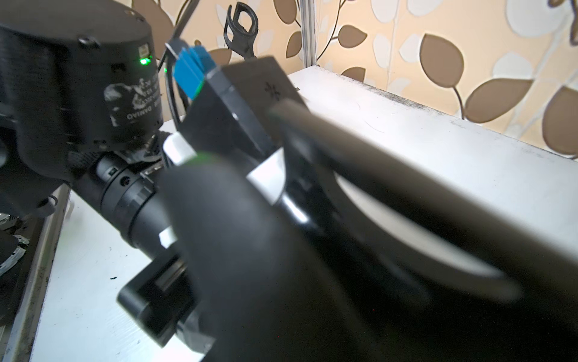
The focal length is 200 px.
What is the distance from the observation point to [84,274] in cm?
26.9

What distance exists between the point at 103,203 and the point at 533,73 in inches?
21.96

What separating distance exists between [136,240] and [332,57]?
69.5 centimetres

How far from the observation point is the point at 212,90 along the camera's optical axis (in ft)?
0.22

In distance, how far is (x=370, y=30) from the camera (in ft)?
1.68

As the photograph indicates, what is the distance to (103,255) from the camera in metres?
0.28

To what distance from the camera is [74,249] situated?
0.30 metres

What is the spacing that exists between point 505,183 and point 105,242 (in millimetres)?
587

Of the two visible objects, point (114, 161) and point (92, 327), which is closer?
point (114, 161)

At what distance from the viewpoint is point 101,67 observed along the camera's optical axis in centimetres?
9.1

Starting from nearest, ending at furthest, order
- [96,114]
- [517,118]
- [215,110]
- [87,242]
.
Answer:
[215,110]
[96,114]
[87,242]
[517,118]

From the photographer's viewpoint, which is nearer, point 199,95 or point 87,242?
point 199,95

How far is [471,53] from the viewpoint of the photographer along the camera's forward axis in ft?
1.21

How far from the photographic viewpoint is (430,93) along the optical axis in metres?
0.45

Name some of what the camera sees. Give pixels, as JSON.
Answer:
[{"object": "disc", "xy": [391, 225]}, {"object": "clip", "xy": [240, 27]}]

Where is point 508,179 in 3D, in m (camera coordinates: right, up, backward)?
(0.311, -0.003, -0.294)

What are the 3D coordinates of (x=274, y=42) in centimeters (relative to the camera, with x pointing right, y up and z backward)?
(-6.1, 40.5, -65.3)

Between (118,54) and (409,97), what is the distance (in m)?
0.56
